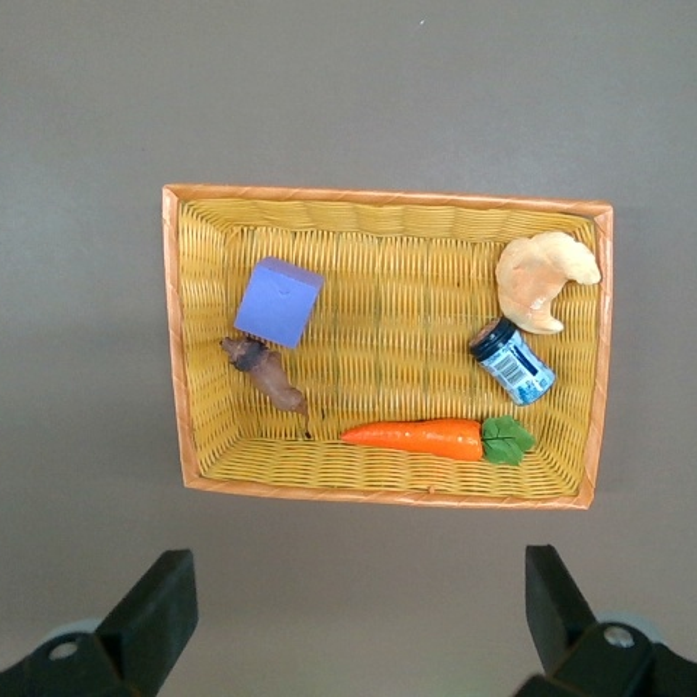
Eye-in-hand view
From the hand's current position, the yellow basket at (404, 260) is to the right.
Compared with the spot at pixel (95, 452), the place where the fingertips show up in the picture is lower.
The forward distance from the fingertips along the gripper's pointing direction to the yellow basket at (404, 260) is 0.40 meters.
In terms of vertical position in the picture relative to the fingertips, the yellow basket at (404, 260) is further up.
